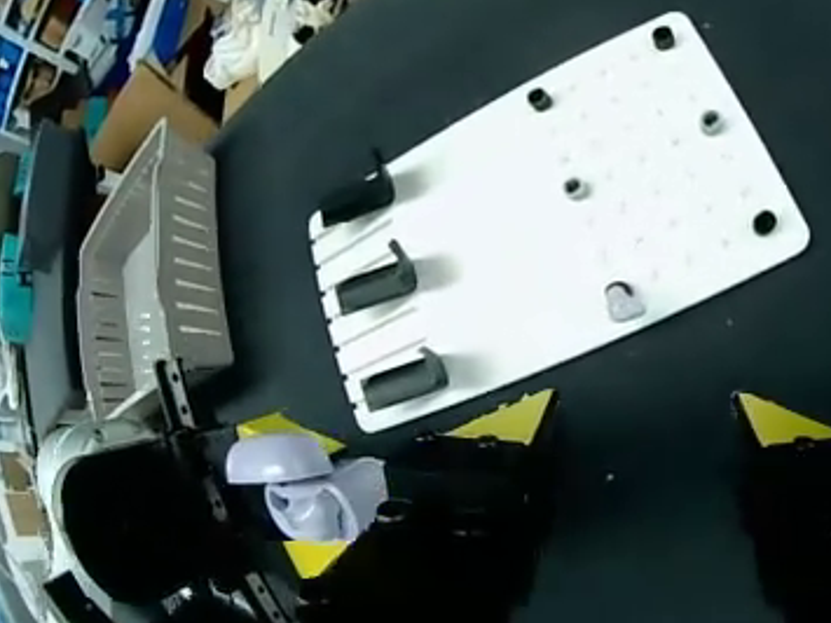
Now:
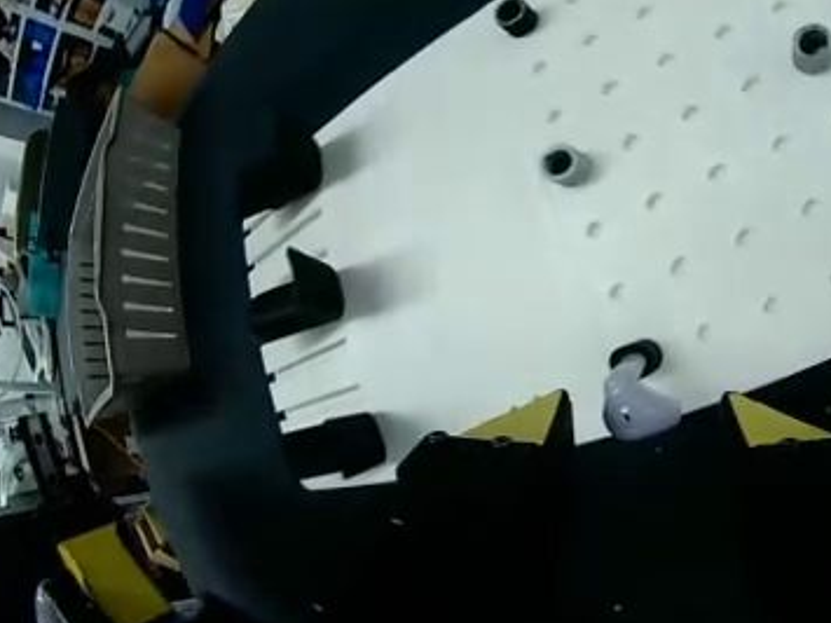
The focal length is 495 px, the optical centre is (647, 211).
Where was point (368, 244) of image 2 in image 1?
[435, 241]
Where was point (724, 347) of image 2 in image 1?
[666, 285]
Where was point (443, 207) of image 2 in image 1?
[494, 215]
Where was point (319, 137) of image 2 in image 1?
[390, 168]
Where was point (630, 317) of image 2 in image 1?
[614, 270]
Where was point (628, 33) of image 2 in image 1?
[607, 113]
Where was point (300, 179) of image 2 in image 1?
[381, 198]
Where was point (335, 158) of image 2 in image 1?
[404, 184]
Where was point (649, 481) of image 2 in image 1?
[627, 372]
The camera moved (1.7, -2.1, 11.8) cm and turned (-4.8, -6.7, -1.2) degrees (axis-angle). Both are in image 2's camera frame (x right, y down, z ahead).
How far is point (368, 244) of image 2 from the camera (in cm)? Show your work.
Match in image 1: (435, 241)
Lens distortion: too large to triangulate
Estimated depth ≈ 17.4 cm
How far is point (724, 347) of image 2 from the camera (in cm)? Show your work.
Match in image 1: (666, 285)
Lens distortion: small
Corrected for the turn = (666, 285) rotated by (4.8, 6.7, 1.2) degrees = (723, 245)
Shift in y = 245 - 347 = -102 px
Pixels from centre = 245 - 211 = 34 px
Depth = (focal length · move down - pixels from centre · move ahead) / shift = (495 · (-2.1) - 34 · 11.8) / (-102) = (-1039.5 - 401.2) / (-102) = -1440.7 / (-102) = 14.1 cm
